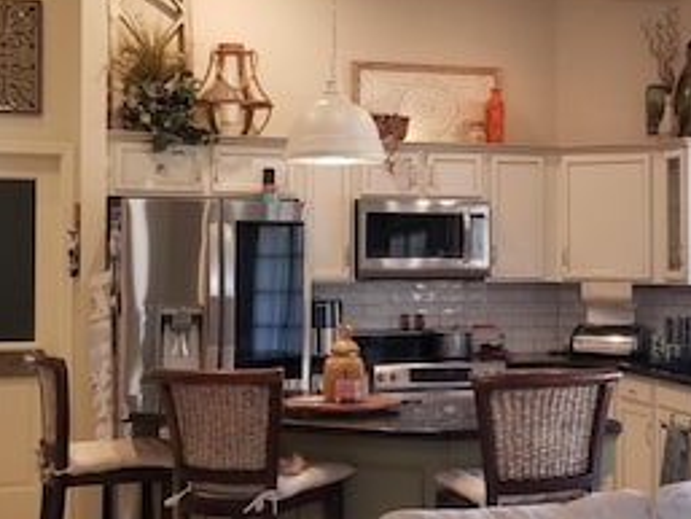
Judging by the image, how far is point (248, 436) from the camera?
425 cm

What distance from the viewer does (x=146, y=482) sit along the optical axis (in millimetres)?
5189

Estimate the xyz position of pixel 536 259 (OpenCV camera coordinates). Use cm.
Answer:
(113, 0, 738)

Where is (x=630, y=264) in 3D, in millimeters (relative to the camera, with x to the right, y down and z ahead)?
(1630, 33, 7097)

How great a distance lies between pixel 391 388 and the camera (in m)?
6.78

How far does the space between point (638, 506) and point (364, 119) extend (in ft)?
7.36

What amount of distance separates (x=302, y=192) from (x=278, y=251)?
16.5 inches

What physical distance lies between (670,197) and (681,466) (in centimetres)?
159

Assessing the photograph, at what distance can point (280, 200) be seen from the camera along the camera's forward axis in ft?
22.3

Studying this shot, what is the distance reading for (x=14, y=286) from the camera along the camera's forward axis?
24.2 ft

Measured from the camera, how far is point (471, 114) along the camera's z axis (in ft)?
24.7

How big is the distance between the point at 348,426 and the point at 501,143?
3.34 m

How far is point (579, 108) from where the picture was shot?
757 cm

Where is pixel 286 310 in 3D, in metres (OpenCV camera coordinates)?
(-0.30, 0.27, 6.77)

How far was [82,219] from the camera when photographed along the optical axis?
6.81 m

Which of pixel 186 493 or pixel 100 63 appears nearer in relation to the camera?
pixel 186 493

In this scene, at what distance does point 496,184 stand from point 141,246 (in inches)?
81.1

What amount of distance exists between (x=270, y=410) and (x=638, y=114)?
411cm

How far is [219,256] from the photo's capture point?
660 centimetres

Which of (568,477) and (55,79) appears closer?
(568,477)

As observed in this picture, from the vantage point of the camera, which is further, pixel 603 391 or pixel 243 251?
pixel 243 251
